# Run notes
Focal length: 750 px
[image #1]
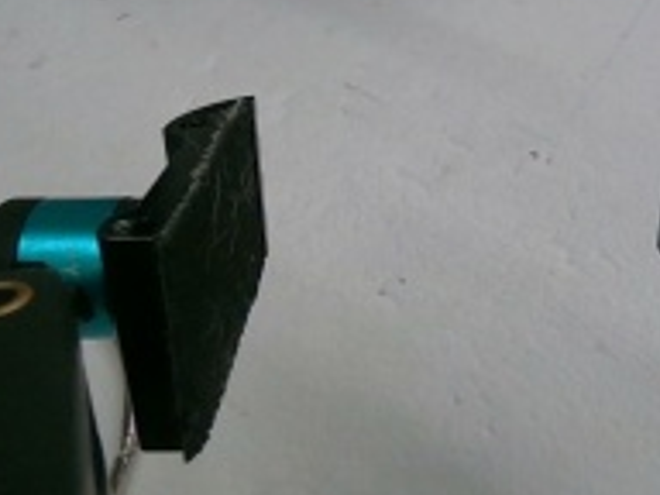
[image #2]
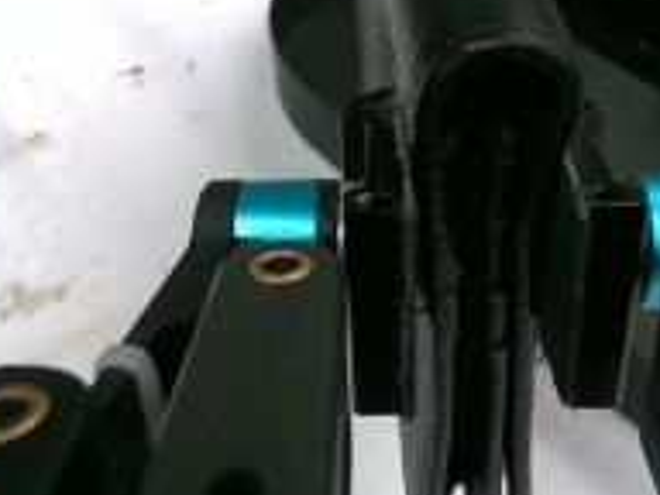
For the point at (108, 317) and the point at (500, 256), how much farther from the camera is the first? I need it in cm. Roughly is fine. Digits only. 15
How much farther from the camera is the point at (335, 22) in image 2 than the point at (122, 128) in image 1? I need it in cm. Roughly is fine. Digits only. 11
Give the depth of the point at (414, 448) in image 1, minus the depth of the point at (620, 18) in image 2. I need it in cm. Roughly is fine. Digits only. -15
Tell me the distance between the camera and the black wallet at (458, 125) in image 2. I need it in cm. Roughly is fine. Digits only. 9
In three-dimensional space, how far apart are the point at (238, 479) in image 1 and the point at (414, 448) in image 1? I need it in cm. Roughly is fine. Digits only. 4
